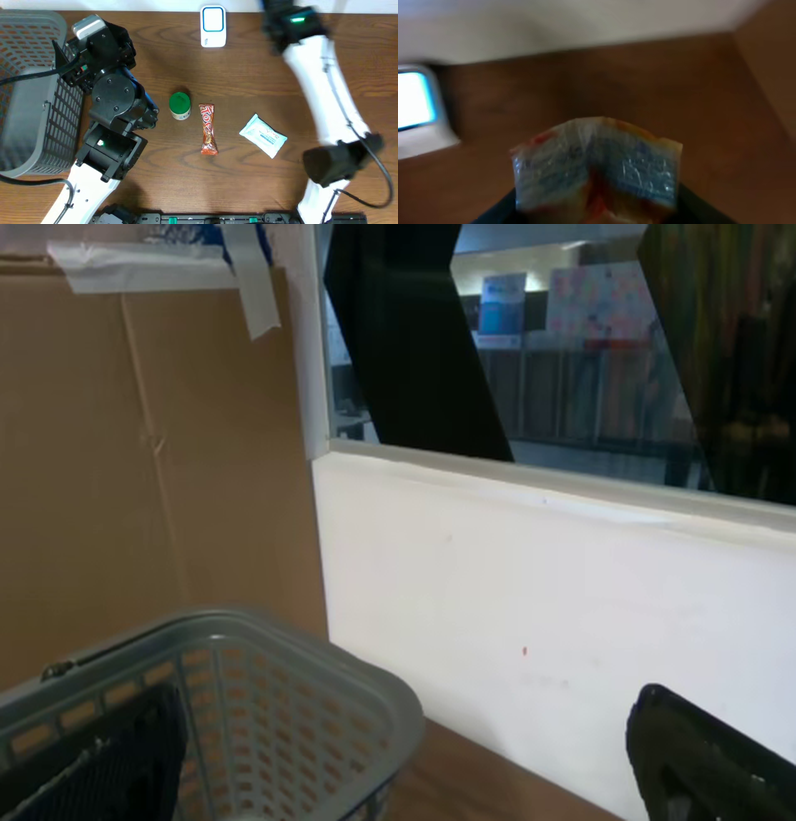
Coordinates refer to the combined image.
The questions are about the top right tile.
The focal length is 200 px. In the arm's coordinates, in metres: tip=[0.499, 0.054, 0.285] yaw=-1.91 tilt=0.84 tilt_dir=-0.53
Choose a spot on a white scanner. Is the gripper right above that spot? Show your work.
White scanner: pixel (416, 102)
Going straight down, the gripper lands at: (594, 185)
Offset right in the picture ≈ -0.220 m
Offset up in the picture ≈ 0.116 m
Picture right, in the arm's axes = (cos(yaw), sin(yaw)) = (cos(-1.91), sin(-1.91)) = (-0.333, -0.943)
Picture up, in the arm's axes = (-sin(yaw), cos(yaw)) = (0.943, -0.333)
Move = offset right · picture right + offset up · picture up = -0.220 · (-0.333, -0.943) + 0.116 · (0.943, -0.333) = (0.183, 0.169) m
Goal = tip + move = (0.499, 0.054) + (0.183, 0.169) = (0.682, 0.223) m
Distance to move = √(0.183² + 0.169²) = 0.249 m
Lined up (within 0.02 m)? 0.249 ≥ 0.02, so no
